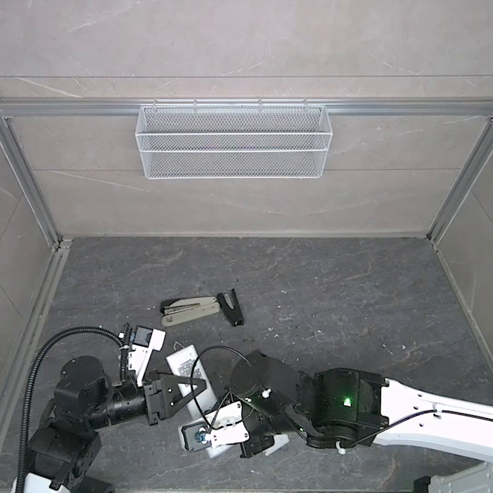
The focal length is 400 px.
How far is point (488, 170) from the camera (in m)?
1.043
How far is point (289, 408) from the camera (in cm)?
46.3
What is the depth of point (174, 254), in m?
1.191
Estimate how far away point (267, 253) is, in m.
1.193
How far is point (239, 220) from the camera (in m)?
1.225
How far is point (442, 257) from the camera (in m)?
1.245
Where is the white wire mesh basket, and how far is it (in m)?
(288, 145), 0.899 m
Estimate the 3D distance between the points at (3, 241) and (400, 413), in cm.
96.7
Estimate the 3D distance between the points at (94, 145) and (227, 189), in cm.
37.1
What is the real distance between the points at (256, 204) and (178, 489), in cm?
76.0
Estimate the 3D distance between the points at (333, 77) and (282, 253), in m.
0.490
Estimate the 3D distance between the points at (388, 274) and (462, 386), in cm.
34.8
